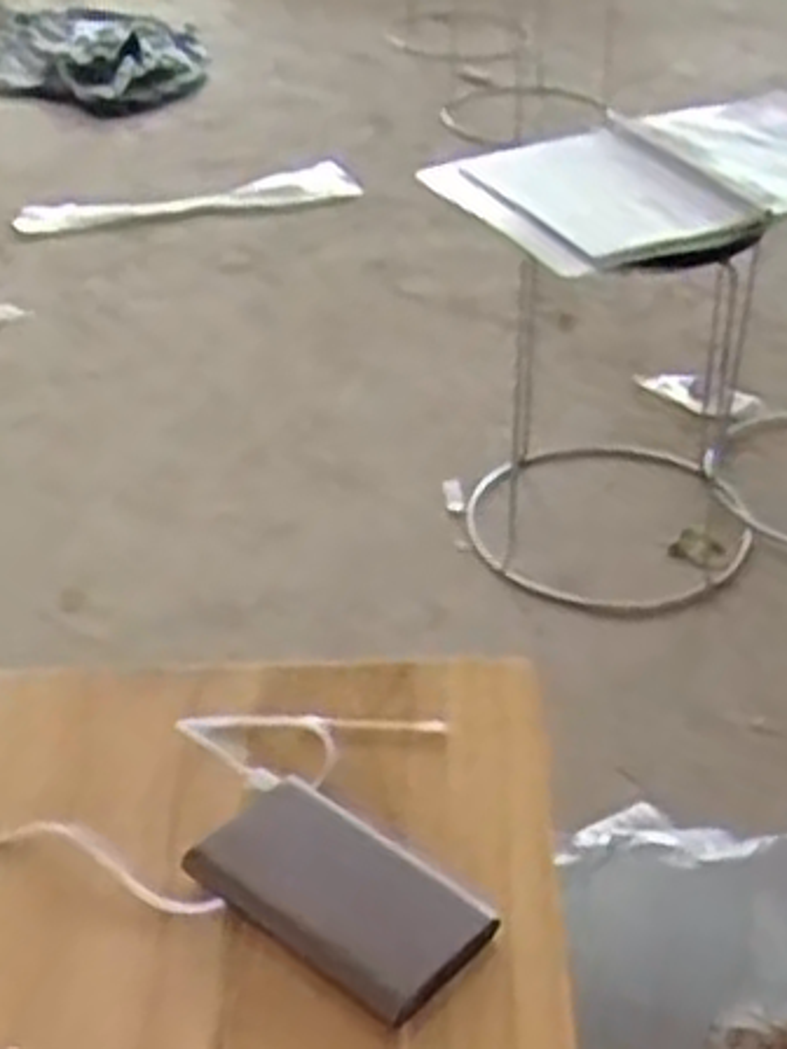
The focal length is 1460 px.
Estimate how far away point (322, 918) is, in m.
0.636
